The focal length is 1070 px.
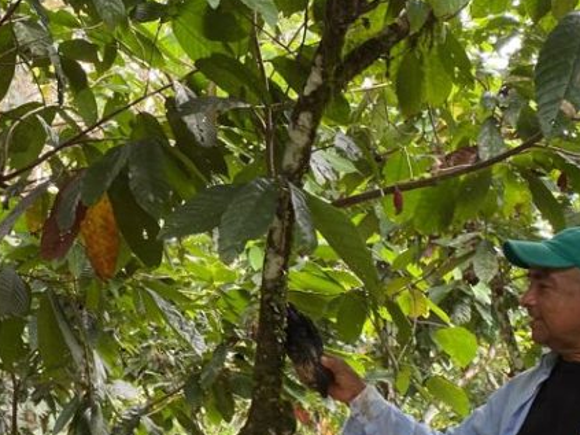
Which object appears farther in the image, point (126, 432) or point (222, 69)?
point (126, 432)

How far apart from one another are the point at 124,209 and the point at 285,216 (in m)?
0.28

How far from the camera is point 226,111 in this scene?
1741mm

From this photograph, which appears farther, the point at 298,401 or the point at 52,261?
the point at 298,401

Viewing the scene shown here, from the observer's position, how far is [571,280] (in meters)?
1.84

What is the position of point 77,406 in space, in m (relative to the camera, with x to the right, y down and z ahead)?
(-0.46, 0.41, 2.25)

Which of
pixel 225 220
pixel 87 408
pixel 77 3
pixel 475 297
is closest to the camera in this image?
pixel 77 3

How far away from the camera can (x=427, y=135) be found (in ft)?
9.80

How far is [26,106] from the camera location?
5.79 ft

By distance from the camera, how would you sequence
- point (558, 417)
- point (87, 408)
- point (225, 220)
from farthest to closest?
point (87, 408) > point (558, 417) > point (225, 220)

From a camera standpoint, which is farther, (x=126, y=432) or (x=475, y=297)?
(x=475, y=297)

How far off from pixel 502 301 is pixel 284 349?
81.4 inches

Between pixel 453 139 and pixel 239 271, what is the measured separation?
62 cm

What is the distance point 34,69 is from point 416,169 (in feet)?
2.70

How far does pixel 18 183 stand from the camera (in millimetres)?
1842

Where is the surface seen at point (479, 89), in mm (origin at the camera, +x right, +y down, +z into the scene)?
(479, -326, 2895)

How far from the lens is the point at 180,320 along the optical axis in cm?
207

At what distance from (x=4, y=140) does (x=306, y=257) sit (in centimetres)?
88

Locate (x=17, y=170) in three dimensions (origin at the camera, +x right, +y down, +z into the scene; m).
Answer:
(-0.45, -0.08, 1.74)

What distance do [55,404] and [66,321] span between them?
100 cm

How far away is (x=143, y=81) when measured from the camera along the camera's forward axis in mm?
2315

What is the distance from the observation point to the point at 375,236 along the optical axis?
2.45 m

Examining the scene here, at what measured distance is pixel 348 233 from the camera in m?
1.39
